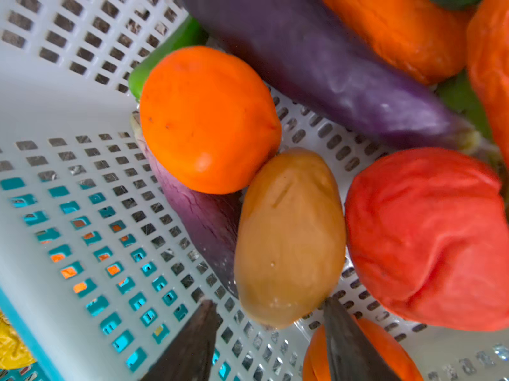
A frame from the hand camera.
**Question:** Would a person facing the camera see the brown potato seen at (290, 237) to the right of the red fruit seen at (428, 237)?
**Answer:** Yes

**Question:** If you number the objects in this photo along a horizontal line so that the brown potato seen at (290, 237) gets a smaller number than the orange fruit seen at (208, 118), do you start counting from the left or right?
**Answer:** Right

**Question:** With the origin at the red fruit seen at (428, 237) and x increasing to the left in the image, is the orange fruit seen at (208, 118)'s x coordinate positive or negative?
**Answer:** Positive

